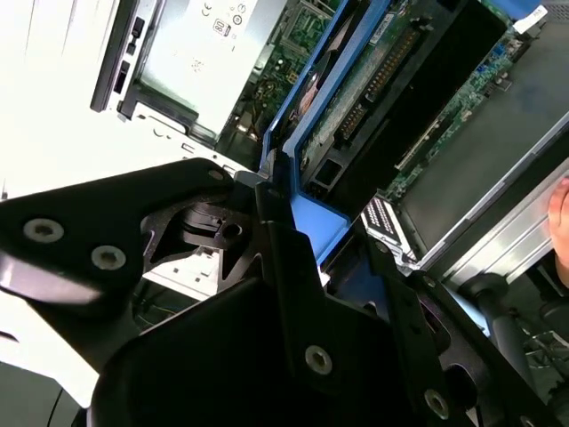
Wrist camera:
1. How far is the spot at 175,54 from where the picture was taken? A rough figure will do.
About 0.27 metres.
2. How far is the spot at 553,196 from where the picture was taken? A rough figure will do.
About 0.49 metres.
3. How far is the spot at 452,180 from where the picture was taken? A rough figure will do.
About 0.39 metres.
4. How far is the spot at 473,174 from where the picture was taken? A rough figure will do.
About 0.36 metres.
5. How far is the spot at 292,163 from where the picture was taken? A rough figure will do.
About 0.15 metres.
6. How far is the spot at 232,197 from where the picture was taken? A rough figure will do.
About 0.11 metres.
